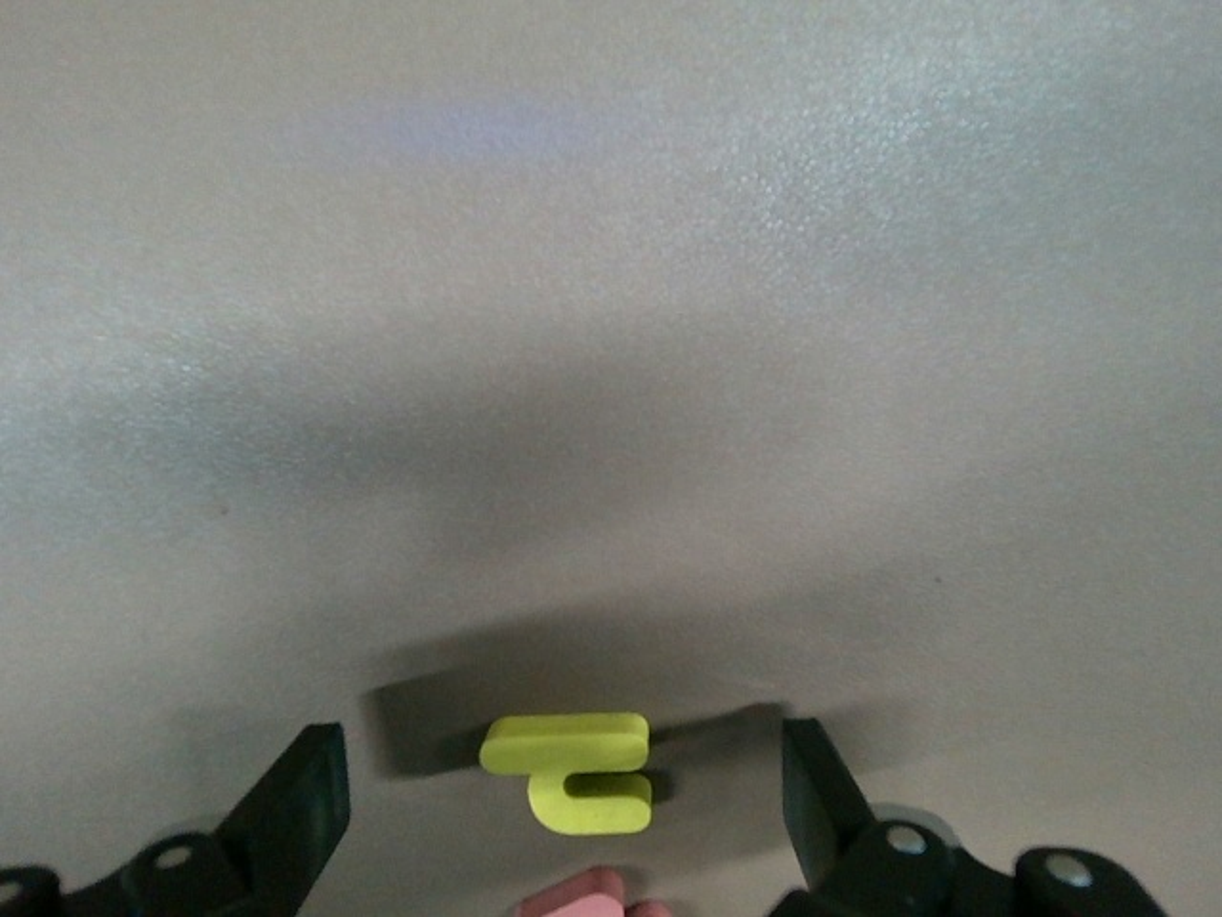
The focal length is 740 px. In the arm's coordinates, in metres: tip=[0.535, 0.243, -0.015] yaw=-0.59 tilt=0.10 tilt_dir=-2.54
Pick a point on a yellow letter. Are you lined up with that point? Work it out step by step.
Yellow letter: at (571, 768)
Spot straight below the gripper: (566, 730)
Error right in the image ≈ 0.003 m
Error up in the image ≈ 0.001 m
Image right, in the arm's axes = (cos(yaw), sin(yaw)) = (cos(-0.59), sin(-0.59)) = (0.831, -0.556)
Image up, in the arm's axes = (-sin(yaw), cos(yaw)) = (0.556, 0.831)
Move = error right × image right + error up × image up = 0.003 × (0.831, -0.556) + 0.001 × (0.556, 0.831) = (0.003, -0.001) m
Target = tip + move = (0.535, 0.243) + (0.003, -0.001) = (0.538, 0.242) m
Distance to move = √(0.003² + (-0.001)²) = 0.003 m
Lined up (within 0.02 m)? 0.003 < 0.02, so yes
